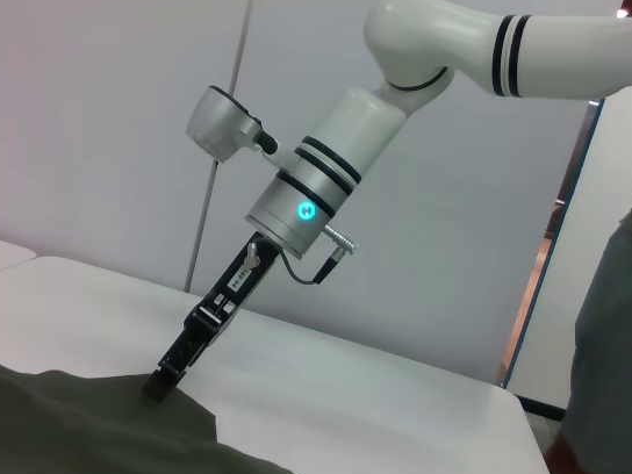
depth at the surface at x=306, y=16 (cm): 77.9
depth at the surface at x=235, y=19 (cm): 78.8
depth at the surface at x=584, y=272 (cm): 230.7
depth at the surface at x=490, y=70 (cm): 46.6
